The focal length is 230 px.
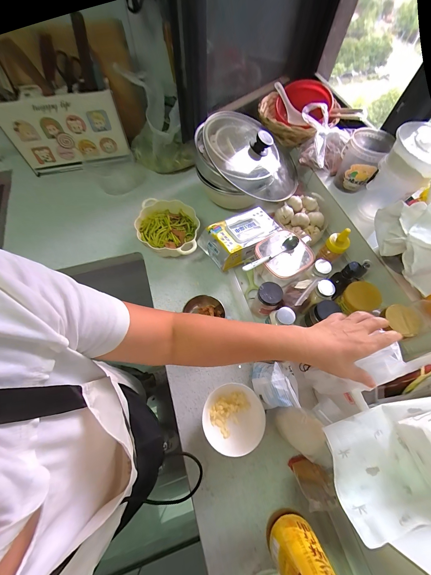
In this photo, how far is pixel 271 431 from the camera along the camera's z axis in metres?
0.50

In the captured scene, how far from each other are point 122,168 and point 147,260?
1.403 feet

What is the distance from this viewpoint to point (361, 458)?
0.34 metres

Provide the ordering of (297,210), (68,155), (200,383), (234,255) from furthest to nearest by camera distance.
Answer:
(68,155) > (297,210) > (234,255) > (200,383)

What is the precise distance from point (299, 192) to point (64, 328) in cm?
74.2

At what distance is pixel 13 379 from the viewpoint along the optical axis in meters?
0.17

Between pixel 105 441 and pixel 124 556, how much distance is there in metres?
1.22

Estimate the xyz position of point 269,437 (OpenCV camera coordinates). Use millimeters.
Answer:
(119, 330, 496)

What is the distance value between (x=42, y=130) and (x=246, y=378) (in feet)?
3.09

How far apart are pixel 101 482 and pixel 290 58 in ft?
4.18

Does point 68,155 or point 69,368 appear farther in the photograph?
point 68,155

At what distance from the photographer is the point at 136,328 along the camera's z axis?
10.98 inches

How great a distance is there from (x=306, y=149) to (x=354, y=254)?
0.40 meters

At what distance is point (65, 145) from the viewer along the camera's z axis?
75.5cm

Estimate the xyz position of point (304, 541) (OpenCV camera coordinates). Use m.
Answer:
(0.106, 0.302, 0.268)

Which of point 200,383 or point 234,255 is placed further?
point 234,255

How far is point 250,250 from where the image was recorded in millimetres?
657

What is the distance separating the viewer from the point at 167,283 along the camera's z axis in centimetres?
66.1

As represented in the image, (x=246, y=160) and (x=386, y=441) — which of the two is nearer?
(x=386, y=441)

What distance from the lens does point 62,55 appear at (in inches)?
22.62

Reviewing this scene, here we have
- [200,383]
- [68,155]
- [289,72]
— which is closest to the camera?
[200,383]

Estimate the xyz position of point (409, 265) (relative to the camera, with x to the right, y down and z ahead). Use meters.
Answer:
(0.381, -0.044, 0.443)

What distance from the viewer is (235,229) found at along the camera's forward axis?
63.5 cm
